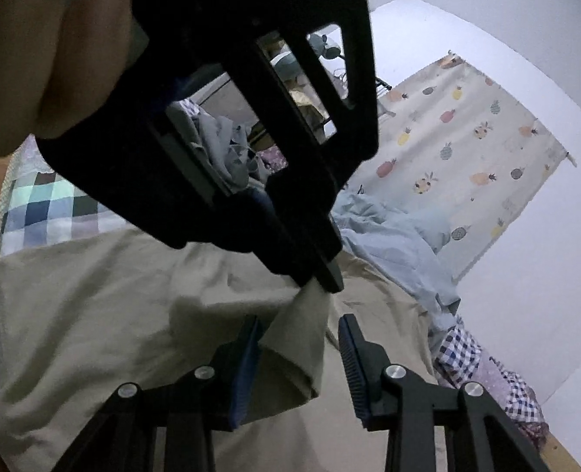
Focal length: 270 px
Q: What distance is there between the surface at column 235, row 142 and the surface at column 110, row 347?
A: 37.1 cm.
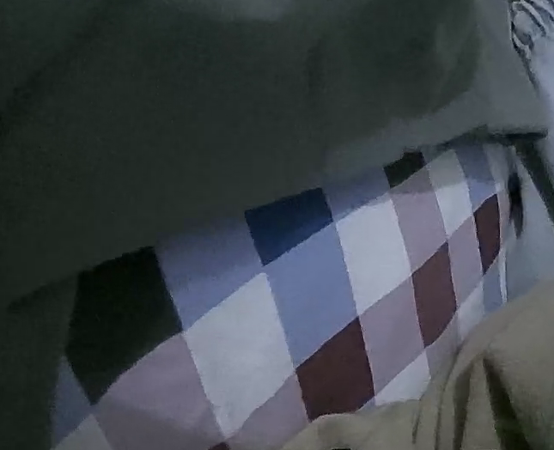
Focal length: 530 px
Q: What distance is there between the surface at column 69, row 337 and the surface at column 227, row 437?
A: 3.9 cm.
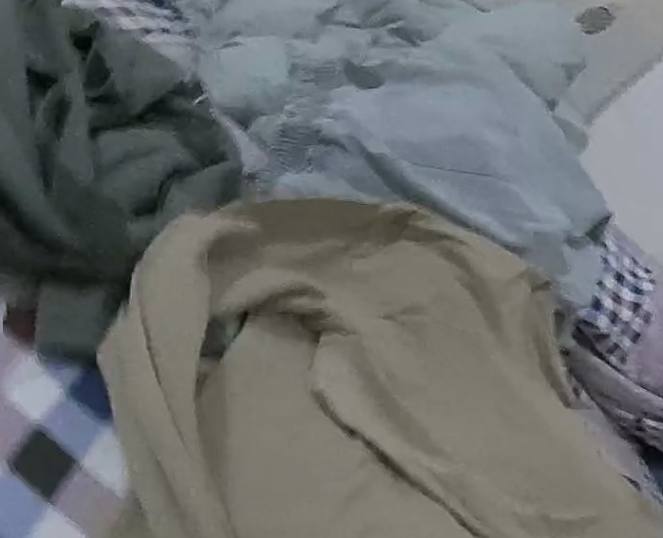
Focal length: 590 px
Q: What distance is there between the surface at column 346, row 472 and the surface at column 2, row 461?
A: 20.2 cm.
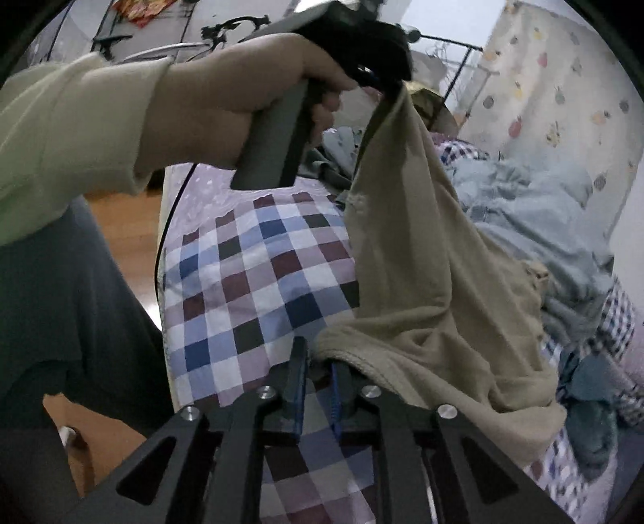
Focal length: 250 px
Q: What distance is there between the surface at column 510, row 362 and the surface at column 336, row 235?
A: 20.6 cm.
